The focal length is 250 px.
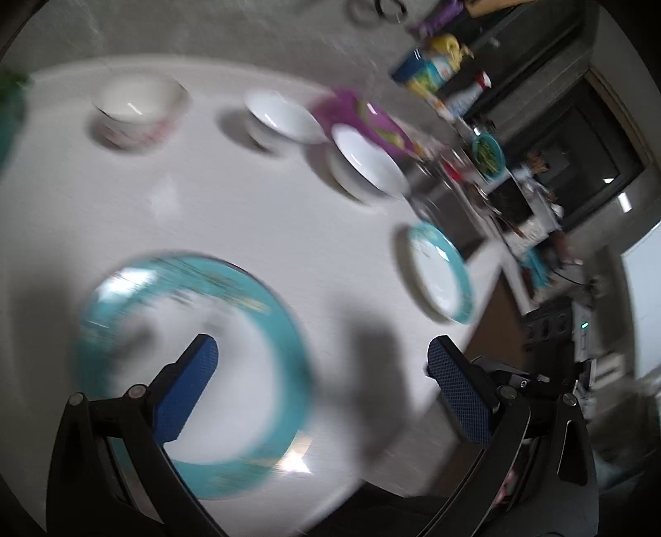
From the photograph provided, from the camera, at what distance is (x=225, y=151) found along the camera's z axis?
0.29m

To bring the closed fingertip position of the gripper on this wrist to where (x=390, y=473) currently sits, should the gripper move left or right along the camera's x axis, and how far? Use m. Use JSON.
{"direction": "right", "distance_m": 0.084}

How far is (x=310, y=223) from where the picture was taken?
0.32 meters

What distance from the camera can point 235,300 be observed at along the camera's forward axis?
22.0cm

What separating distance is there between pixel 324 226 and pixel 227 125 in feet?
0.68

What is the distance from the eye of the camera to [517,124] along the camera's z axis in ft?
3.02

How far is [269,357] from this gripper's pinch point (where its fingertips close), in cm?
10.9

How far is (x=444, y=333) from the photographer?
0.41m

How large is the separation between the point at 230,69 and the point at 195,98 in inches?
6.36

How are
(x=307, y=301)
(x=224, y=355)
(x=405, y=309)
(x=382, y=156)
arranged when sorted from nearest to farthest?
1. (x=224, y=355)
2. (x=307, y=301)
3. (x=405, y=309)
4. (x=382, y=156)

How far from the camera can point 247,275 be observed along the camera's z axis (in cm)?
23.7

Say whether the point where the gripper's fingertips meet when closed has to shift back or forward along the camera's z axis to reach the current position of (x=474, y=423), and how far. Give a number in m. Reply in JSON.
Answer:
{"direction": "back", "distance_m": 0.071}

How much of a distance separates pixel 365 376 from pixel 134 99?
434 millimetres

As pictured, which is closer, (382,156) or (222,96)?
(222,96)

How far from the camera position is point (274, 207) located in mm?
297

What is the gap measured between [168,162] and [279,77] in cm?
40.6

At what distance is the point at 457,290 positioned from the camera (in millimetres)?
514

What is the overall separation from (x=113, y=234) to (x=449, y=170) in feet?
3.95

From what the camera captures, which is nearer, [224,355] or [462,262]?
[224,355]

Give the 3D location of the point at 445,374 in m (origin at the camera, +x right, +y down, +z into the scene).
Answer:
(0.049, 0.044, 0.085)

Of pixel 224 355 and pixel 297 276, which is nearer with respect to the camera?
pixel 224 355

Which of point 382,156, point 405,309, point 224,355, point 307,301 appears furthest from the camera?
point 382,156

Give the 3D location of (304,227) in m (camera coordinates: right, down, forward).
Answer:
(-0.021, -0.046, 0.312)

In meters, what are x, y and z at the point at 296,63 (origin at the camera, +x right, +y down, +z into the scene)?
(-0.058, -0.467, 0.448)

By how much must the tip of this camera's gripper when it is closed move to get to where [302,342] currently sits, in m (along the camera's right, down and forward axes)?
(-0.018, 0.042, 0.110)

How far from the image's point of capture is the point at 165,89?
212 millimetres

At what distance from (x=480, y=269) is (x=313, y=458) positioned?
793 mm
